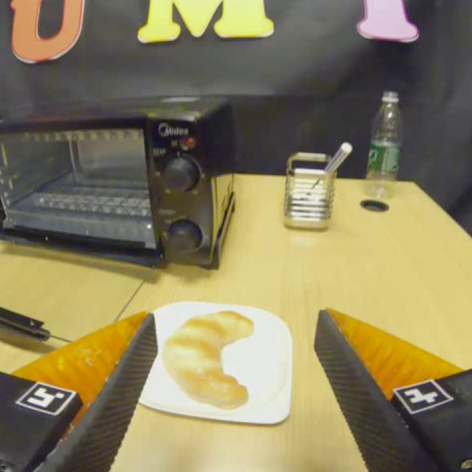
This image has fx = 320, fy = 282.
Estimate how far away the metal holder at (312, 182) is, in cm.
51.8
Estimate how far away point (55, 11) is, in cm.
72.6
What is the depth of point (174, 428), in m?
0.169
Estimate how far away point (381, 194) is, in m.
0.605
